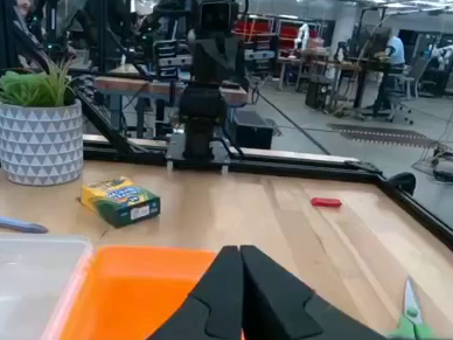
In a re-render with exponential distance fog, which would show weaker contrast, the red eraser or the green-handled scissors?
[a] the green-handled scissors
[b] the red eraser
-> b
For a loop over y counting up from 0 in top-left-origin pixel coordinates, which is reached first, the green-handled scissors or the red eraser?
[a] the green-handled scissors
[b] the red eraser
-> b
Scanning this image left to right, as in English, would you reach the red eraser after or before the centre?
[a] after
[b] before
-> a
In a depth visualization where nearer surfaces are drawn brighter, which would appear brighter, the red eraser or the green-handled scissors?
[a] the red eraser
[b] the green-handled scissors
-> b
